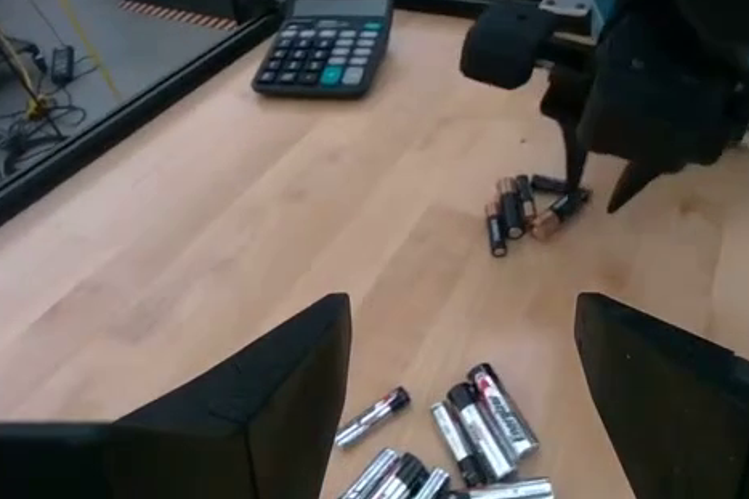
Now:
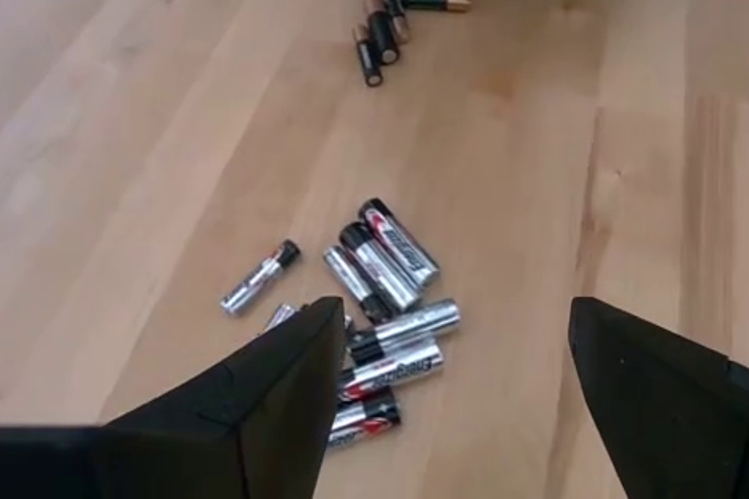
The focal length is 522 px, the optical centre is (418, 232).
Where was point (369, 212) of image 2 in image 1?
[478, 375]
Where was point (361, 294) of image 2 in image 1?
[461, 454]
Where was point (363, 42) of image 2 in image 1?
[493, 217]
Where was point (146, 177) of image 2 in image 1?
[289, 306]
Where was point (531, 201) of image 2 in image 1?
hidden
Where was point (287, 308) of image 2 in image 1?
[391, 453]
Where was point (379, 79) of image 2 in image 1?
[503, 251]
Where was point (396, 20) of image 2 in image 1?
[526, 203]
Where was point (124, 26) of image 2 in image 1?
[295, 176]
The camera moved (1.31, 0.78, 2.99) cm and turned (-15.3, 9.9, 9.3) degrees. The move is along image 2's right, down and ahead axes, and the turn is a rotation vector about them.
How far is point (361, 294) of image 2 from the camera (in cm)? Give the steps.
Match in image 1: (461, 454)
Lens distortion: small
Without the rotation = (461, 454) rotated by (15.3, -9.9, -9.3) degrees = (393, 301)
Parallax in x = 393 - 361 = 32 px
Pixels from centre = 393 - 418 = -25 px
Depth = (focal length * move right - pixels from centre * move ahead) / parallax = (522 * 1.31 - (-25) * 2.99) / 32 = (683.82 - (-74.75)) / 32 = 758.57 / 32 = 23.7 cm
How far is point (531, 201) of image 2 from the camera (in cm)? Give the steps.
Match in image 1: hidden, so can't triangulate
Estimated depth: about 26.5 cm
